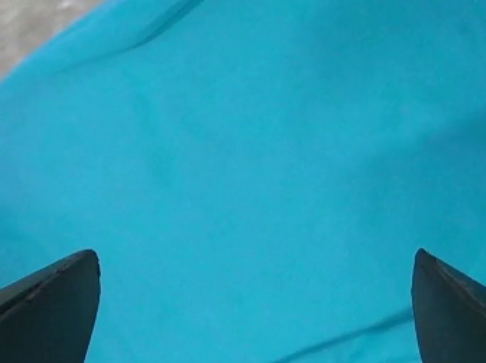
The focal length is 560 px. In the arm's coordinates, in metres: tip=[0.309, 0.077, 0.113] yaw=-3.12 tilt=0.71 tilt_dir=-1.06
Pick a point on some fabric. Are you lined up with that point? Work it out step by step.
Fabric: at (313, 102)
Going straight down, the gripper lands at: (352, 183)
Gap right in the image ≈ -0.018 m
Gap up in the image ≈ 0.033 m
Image right, in the arm's axes = (cos(yaw), sin(yaw)) = (cos(-3.12), sin(-3.12)) = (-1.000, -0.022)
Image up, in the arm's axes = (-sin(yaw), cos(yaw)) = (0.022, -1.000)
Move = gap right * image right + gap up * image up = -0.018 * (-1.000, -0.022) + 0.033 * (0.022, -1.000) = (0.019, -0.033) m
New position = tip + move = (0.309, 0.077) + (0.019, -0.033) = (0.328, 0.044) m
Length of the move = sqrt(0.019^2 + (-0.033)^2) = 0.038 m
Lined up (within 0.02 m)? 0.038 >= 0.02, so no
